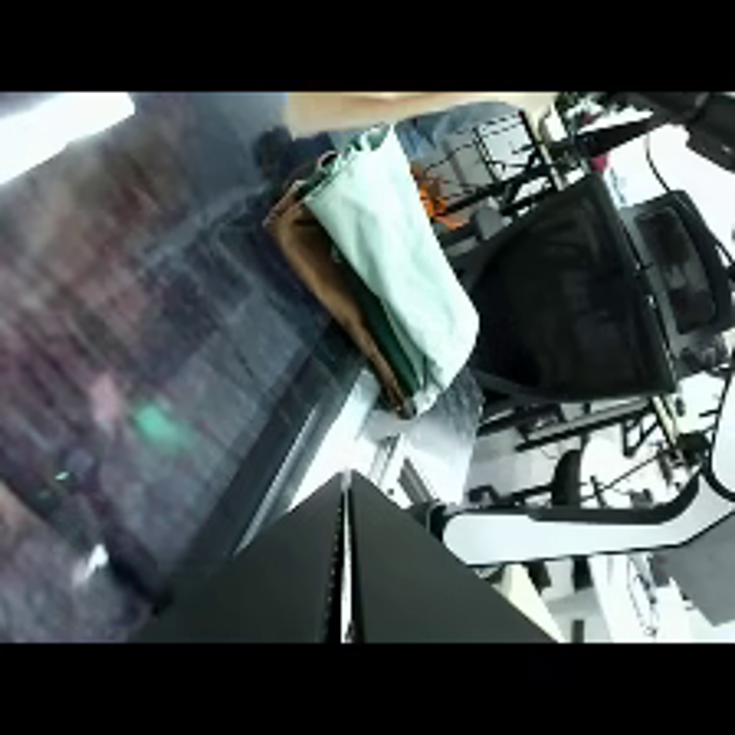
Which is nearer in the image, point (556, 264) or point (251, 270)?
point (251, 270)

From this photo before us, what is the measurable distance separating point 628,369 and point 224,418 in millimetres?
1160

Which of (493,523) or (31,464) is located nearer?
(31,464)

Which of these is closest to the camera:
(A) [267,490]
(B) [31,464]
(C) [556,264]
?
(B) [31,464]

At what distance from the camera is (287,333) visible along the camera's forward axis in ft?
2.934

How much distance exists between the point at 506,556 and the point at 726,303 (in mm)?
1088

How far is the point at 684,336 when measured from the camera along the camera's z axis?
1.718m

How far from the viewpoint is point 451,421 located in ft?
4.015

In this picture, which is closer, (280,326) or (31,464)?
(31,464)

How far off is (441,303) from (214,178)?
0.343m

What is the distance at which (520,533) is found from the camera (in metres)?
0.844

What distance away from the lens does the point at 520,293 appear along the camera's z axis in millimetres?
1809

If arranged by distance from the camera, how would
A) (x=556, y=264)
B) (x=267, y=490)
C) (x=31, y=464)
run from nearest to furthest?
1. (x=31, y=464)
2. (x=267, y=490)
3. (x=556, y=264)

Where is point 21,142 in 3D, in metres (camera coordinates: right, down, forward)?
(-0.259, -0.192, 0.636)

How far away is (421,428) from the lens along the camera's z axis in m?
1.124

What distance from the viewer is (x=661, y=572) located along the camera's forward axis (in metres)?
2.123

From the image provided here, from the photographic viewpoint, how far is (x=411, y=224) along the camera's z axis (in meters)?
0.994

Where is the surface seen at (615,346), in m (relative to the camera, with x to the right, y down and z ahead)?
(0.578, -0.072, 1.670)

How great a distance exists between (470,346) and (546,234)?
757 mm

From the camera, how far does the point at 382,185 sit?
95.9 cm

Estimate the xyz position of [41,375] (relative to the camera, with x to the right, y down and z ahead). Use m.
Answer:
(-0.223, -0.003, 0.584)

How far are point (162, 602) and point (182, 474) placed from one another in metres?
0.112

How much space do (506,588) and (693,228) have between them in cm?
96.5
